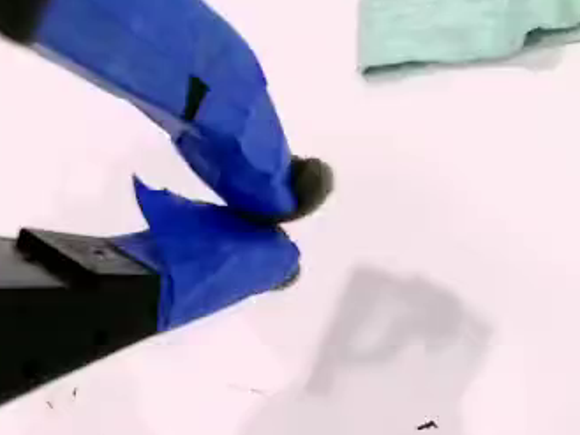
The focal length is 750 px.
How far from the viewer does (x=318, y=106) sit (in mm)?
202

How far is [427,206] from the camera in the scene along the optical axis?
0.179 meters

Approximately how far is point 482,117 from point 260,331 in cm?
8.5

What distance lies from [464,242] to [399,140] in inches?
1.33

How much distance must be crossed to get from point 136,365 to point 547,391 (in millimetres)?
129

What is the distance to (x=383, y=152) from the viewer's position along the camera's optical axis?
0.188 m

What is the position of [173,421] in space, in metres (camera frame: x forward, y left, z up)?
(0.220, 0.034, -0.066)

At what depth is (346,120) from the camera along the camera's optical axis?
19.7 cm

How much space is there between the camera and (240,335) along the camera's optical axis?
0.208 meters

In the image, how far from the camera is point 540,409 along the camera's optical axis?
0.152 metres

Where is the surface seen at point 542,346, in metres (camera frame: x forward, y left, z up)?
(0.154, -0.053, -0.030)

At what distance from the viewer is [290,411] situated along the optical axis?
194 millimetres

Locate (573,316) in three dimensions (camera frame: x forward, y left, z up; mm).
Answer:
(151, -59, -22)

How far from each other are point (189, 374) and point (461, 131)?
108mm

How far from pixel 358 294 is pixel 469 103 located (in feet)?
0.187

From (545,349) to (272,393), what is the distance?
76 millimetres

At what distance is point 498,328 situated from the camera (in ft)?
0.529

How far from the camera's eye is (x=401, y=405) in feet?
0.567
